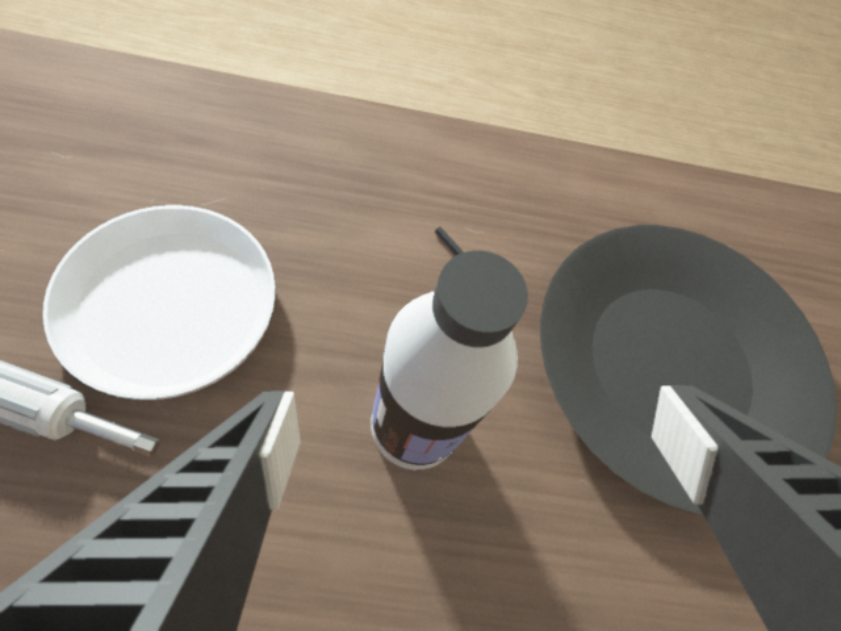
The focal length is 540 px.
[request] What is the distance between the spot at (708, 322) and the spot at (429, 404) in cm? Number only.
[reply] 27.2
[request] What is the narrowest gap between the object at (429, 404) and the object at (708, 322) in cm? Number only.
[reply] 5.5
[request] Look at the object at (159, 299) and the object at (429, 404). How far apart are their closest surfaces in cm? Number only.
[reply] 7.8
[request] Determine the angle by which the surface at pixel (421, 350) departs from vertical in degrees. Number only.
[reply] 23
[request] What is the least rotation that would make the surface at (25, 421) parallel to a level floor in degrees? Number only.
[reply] 53
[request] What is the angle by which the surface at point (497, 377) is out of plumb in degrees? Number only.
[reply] 23
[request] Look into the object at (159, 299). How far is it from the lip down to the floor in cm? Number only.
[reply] 1.5
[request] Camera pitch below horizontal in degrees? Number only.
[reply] 63
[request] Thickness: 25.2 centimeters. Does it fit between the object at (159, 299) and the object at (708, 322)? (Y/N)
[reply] N
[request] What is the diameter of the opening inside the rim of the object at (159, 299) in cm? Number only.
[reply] 12.6
